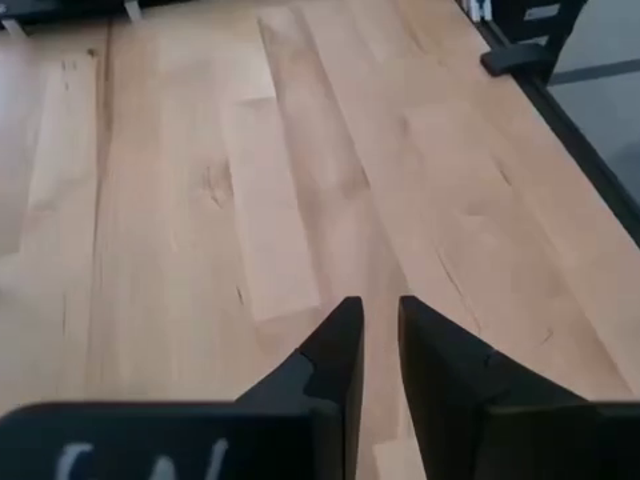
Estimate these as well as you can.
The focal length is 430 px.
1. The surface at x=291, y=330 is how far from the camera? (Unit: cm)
About 24.4 cm
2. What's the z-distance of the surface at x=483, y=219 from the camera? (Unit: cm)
About 27.8 cm
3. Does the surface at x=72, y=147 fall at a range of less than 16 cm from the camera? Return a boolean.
False
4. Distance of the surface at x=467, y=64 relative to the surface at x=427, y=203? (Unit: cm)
About 16.0 cm
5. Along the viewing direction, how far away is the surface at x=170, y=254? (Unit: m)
About 0.276 m
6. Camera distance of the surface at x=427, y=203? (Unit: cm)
About 28.7 cm
